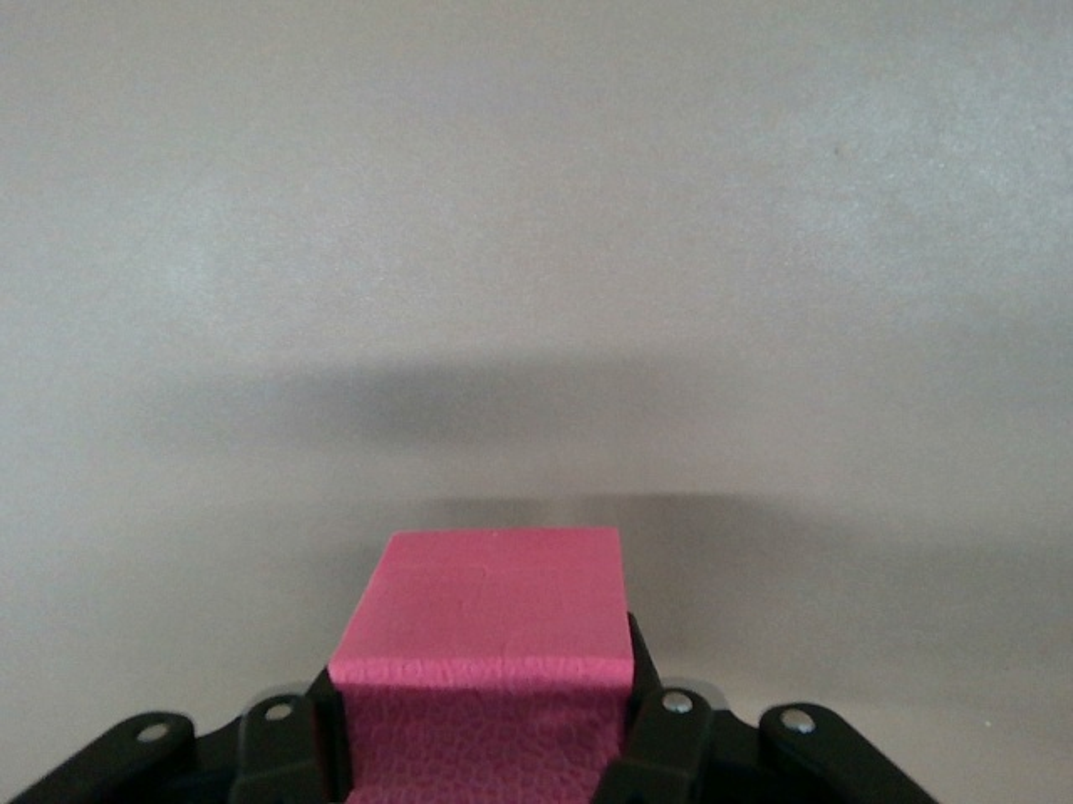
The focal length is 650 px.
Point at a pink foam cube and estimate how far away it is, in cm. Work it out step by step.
Location: (482, 662)
Endpoints: (329, 671), (632, 664)
Span in the image = √((632 − 329)² + (671 − 664)²) = 303 px
Physical span ≈ 5.8 cm
Depth = focal length × physical span / span in the image = 650 × 5.8 / 303 = 12.4 cm
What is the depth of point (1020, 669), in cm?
20.8
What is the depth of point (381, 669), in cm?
11.8
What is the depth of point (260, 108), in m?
0.23
